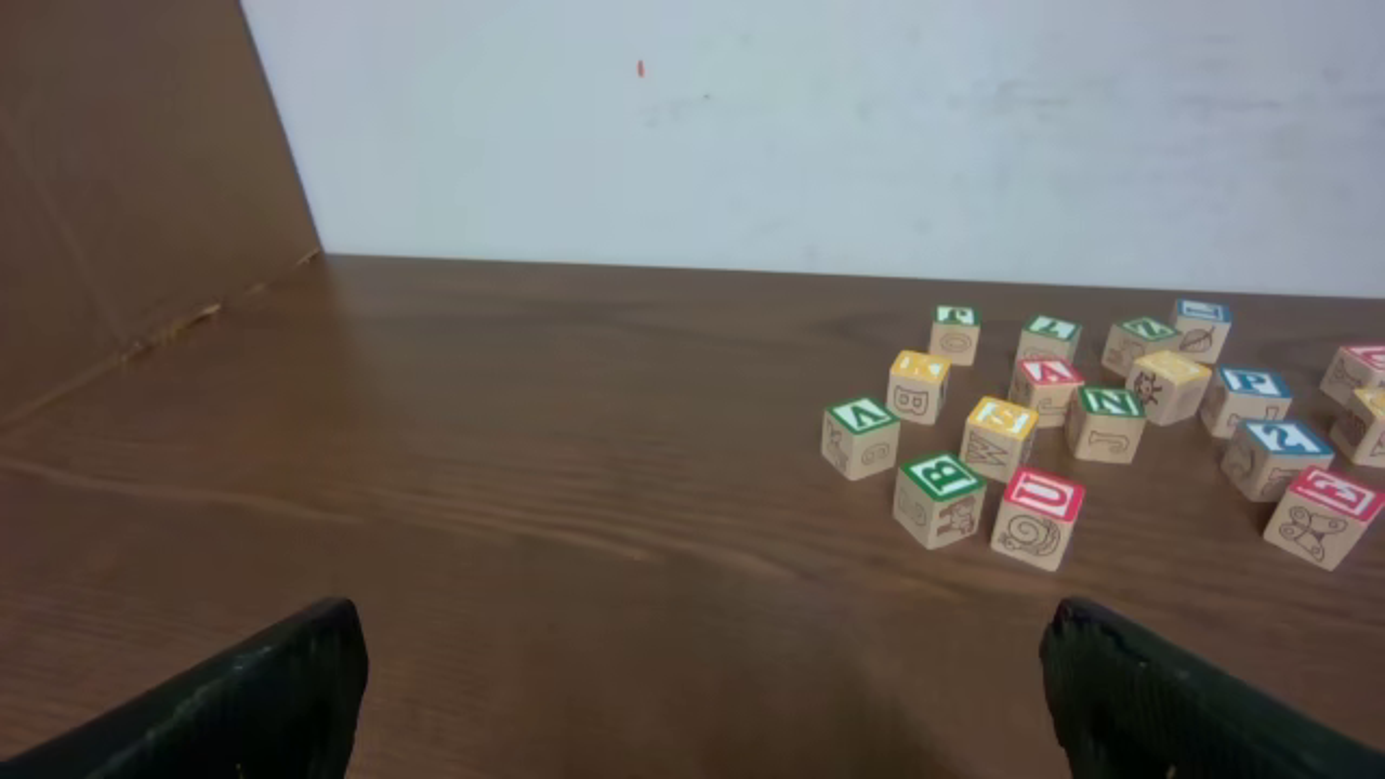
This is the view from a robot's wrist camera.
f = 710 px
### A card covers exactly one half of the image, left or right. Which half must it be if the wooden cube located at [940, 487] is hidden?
Right.

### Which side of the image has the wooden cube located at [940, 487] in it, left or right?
Right.

